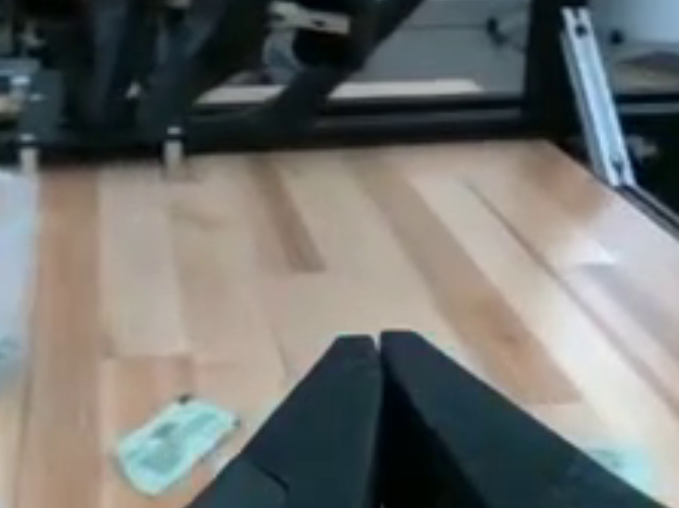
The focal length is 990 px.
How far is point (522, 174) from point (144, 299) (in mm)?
330

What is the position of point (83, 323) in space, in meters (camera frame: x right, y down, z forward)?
(-0.135, 0.037, 0.516)

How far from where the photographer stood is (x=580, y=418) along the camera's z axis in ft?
1.497

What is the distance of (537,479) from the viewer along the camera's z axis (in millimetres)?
72

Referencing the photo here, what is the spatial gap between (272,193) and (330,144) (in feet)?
0.369

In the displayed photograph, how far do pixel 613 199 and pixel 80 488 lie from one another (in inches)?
17.95

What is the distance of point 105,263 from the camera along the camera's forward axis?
0.587 metres

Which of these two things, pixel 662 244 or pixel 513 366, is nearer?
pixel 513 366

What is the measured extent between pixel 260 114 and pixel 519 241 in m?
0.248

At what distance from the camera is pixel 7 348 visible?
17.92 inches

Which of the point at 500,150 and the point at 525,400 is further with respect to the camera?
the point at 500,150

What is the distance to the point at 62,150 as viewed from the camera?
2.426 ft

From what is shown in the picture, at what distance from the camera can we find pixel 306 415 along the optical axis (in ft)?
0.274

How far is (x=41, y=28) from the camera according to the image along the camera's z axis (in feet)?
1.666

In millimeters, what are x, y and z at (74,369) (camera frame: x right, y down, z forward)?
(-129, 56, 475)

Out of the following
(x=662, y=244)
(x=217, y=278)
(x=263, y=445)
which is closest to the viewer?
(x=263, y=445)

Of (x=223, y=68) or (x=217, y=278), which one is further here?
(x=217, y=278)

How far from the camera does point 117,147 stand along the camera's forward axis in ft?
2.482

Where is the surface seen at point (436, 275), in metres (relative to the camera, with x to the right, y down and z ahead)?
(0.056, 0.012, 0.586)

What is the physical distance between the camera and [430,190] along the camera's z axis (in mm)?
714

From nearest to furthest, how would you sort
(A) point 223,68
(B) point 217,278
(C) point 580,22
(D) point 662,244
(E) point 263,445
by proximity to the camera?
(E) point 263,445
(A) point 223,68
(B) point 217,278
(D) point 662,244
(C) point 580,22

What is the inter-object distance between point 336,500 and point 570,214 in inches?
24.89

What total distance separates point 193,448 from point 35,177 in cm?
36.3
